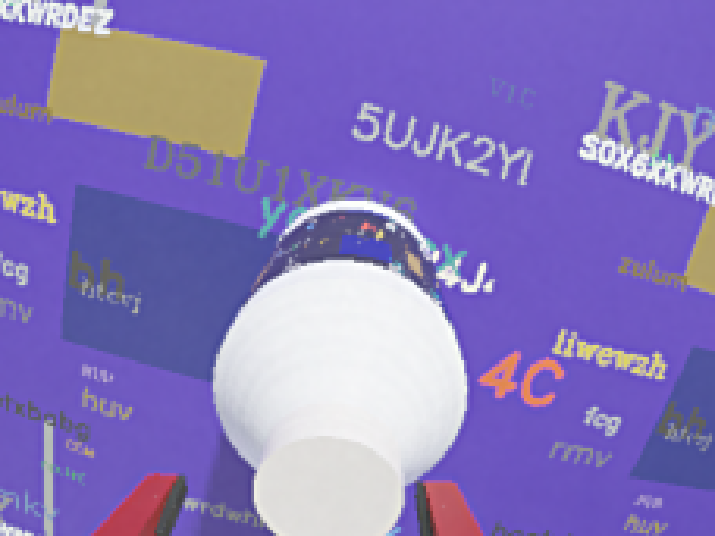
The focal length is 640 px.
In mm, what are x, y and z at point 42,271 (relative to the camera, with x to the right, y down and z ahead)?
(-135, 1, 252)

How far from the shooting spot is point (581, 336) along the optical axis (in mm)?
254

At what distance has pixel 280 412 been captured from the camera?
13.5 cm

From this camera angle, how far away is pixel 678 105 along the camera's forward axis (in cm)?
22.4

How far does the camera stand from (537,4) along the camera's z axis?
216mm

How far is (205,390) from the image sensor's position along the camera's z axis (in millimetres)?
266

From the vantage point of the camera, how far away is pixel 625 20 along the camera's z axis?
21.6cm

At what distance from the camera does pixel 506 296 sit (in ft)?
0.819

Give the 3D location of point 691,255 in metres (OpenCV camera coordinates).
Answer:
(0.139, -0.006, 0.242)

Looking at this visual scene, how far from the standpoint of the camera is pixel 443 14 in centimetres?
21.8
